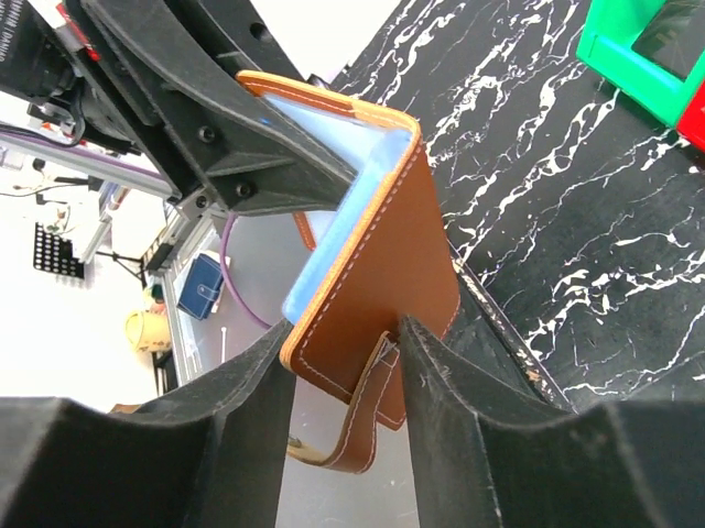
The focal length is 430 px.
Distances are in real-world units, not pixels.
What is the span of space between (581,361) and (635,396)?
0.047 meters

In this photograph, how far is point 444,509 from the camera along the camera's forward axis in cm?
7.6

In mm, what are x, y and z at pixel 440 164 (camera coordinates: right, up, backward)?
(105, 125, -520)

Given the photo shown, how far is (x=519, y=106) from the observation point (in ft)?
1.522

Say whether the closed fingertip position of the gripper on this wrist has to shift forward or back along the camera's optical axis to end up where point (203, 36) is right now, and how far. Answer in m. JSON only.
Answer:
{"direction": "forward", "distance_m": 0.024}

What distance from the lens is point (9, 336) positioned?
2.062 m

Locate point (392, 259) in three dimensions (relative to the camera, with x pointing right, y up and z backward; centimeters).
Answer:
(1.2, 0.3, -13.3)

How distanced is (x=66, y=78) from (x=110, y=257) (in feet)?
9.604

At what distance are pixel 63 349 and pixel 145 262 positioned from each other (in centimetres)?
161.4

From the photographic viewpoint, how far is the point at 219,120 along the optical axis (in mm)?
179

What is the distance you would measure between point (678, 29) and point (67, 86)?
1.528 ft

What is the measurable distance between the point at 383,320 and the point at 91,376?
255.6cm

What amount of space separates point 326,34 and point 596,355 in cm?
61.3

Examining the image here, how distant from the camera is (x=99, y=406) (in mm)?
2165

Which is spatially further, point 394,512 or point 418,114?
point 418,114

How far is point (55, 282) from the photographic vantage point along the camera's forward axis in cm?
240.4

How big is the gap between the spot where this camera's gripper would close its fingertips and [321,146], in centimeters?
6.6

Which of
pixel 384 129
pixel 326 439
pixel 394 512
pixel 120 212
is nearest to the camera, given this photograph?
pixel 384 129

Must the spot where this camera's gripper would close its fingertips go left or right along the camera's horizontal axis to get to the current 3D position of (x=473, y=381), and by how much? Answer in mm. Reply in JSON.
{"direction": "right", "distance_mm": 26}

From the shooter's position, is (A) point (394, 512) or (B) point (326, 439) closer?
(A) point (394, 512)

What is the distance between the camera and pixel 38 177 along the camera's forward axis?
1.164 m

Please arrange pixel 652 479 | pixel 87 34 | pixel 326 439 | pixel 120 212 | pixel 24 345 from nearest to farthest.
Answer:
pixel 652 479 < pixel 87 34 < pixel 326 439 < pixel 120 212 < pixel 24 345

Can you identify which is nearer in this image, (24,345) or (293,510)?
(293,510)

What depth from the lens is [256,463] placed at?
0.080m

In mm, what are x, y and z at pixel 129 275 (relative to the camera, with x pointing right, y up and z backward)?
(-1458, -46, -2801)

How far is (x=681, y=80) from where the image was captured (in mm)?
357

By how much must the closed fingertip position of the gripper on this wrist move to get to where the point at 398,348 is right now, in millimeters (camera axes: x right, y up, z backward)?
(18, -9, -6)
